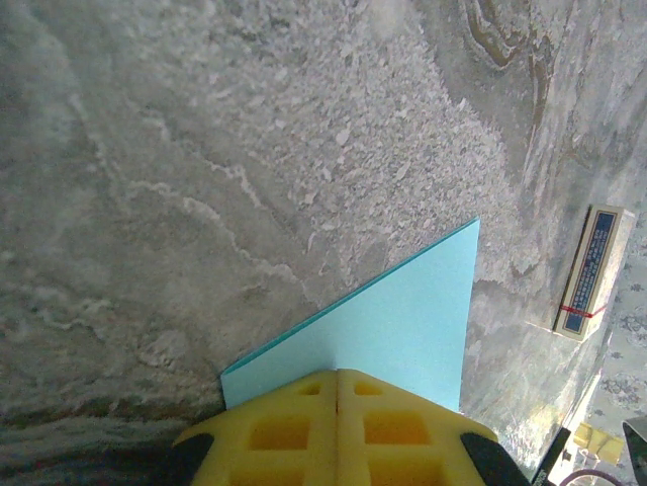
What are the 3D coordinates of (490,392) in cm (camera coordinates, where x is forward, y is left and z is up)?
(19.7, -8.1, -7.4)

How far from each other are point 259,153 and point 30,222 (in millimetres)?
32

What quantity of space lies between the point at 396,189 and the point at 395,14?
0.120ft

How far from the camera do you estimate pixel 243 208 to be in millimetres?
64

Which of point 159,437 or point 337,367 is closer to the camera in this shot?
point 159,437

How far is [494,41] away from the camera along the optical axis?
4.32 inches

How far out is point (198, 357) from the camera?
6.6cm

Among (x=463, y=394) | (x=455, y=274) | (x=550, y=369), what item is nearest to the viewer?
(x=455, y=274)

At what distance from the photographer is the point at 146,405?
61 mm

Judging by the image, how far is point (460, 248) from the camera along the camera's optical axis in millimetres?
127

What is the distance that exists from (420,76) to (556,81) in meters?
0.096

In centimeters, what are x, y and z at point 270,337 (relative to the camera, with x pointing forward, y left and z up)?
(7.6, 1.1, -1.8)

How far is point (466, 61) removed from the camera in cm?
10.2

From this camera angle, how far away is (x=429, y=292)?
0.119 m

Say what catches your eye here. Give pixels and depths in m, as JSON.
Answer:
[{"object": "paper", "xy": [404, 324], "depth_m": 0.113}, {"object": "small white box", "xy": [591, 271], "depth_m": 0.251}]

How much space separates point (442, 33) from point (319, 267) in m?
0.061

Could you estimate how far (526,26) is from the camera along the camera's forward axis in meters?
0.122

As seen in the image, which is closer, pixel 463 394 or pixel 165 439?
pixel 165 439
